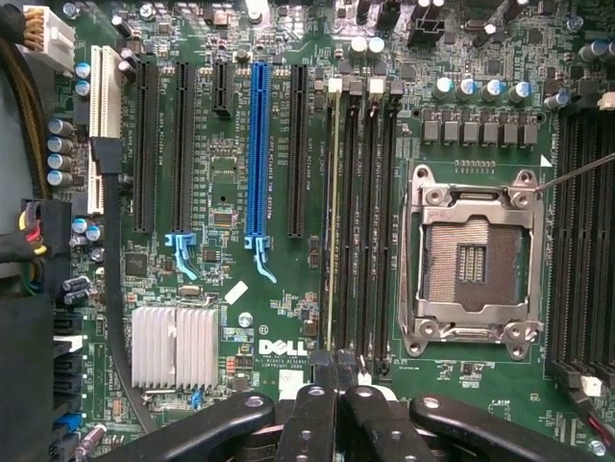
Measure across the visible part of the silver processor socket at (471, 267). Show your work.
Actual span ≈ 8.3 cm
Opposite edges: (469, 341), (474, 185)
Span in the image = √((474 − 469)² + (341 − 185)²) = 156 px
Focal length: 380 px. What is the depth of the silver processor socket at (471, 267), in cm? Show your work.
Depth = focal length × actual span ÷ span in the image = 380 × 8.3 ÷ 156 = 20.2 cm
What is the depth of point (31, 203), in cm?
18.3
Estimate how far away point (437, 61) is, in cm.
20.2
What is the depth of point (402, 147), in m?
0.203
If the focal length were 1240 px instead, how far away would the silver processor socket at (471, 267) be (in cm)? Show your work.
Depth = focal length × actual span ÷ span in the image = 1240 × 8.3 ÷ 156 = 66.0 cm
